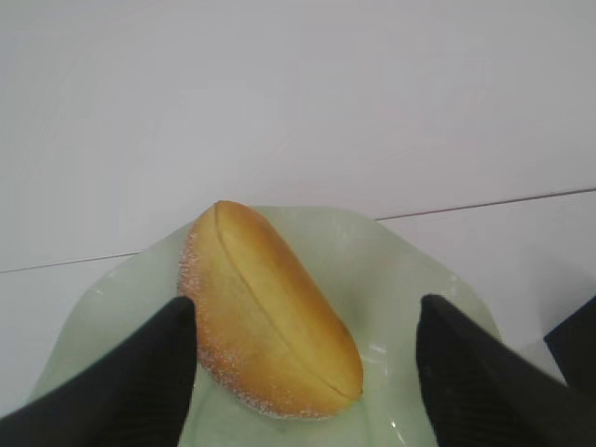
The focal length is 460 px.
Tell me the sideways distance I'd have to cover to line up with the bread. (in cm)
1.3 cm left.

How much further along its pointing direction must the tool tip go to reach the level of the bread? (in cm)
Approx. 6.6 cm.

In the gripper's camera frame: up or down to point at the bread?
Down.

